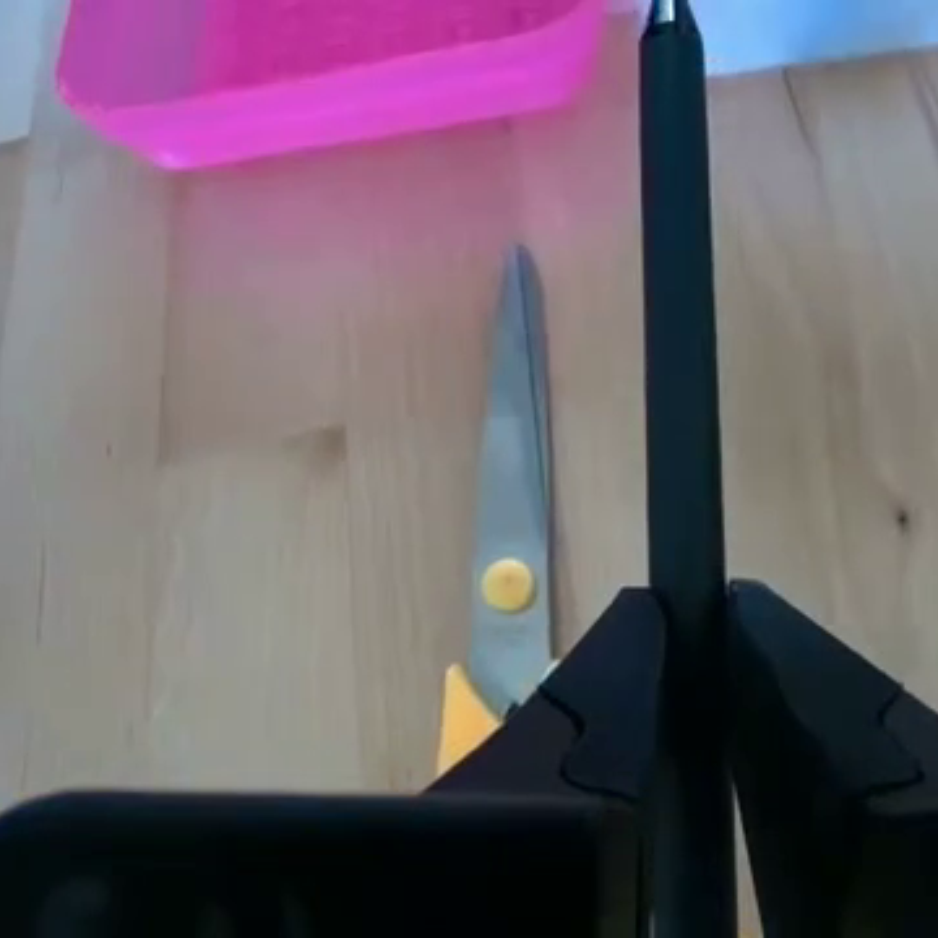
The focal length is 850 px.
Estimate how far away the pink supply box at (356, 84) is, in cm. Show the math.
Actual size ≈ 12.2 cm
Edge pixels: (58, 84), (579, 84)
Apparent size = 579 - 58 = 521 px
Depth = focal length × actual size / apparent size = 850 × 12.2 / 521 = 19.9 cm
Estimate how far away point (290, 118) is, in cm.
20.1
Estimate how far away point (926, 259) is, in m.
0.18
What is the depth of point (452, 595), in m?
0.17
